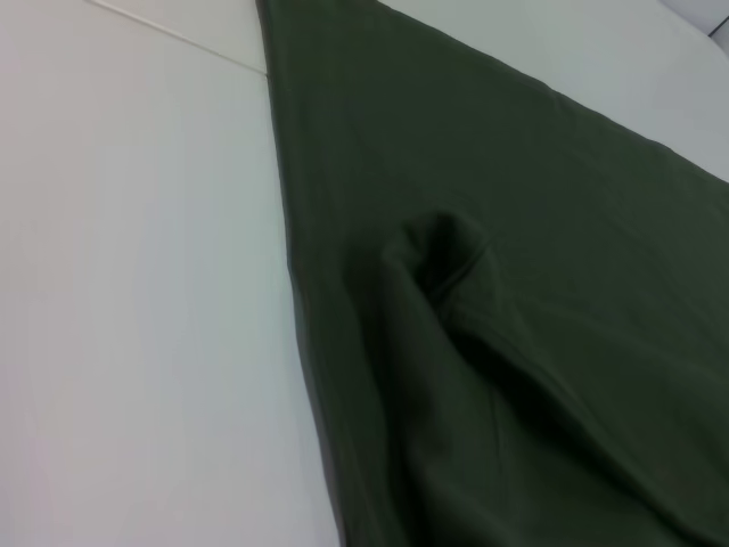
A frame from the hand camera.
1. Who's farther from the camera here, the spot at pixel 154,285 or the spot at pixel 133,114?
The spot at pixel 133,114.
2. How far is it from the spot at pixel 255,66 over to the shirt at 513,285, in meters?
Around 0.158 m.
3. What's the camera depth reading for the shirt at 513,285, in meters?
Around 0.331 m.
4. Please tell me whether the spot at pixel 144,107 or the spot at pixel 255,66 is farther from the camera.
The spot at pixel 255,66.
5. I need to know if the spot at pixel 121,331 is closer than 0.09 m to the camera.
No.
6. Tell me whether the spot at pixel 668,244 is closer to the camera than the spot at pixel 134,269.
No.
